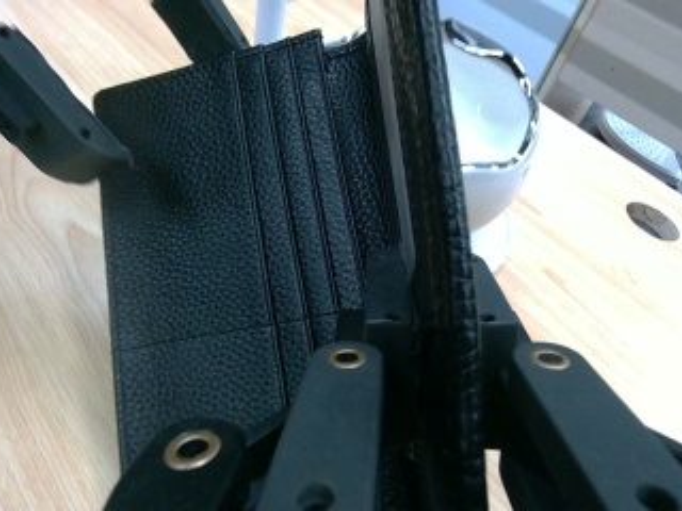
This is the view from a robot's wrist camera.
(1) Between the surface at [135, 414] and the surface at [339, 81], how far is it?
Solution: 0.128 m
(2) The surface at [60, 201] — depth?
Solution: 0.263 m
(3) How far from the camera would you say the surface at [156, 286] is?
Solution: 0.160 m
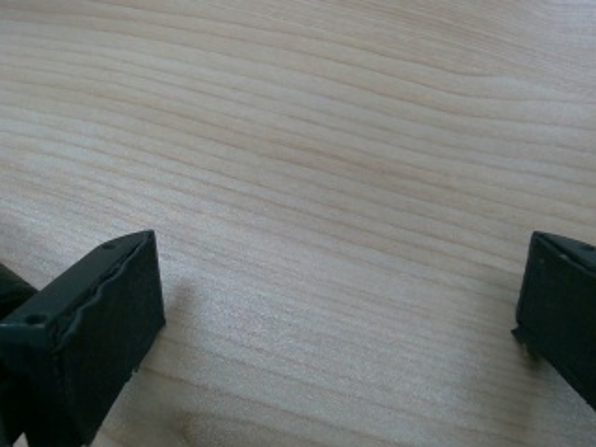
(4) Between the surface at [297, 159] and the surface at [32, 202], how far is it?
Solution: 0.076 m
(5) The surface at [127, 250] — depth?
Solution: 0.076 m
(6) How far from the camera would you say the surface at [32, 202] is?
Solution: 0.115 m
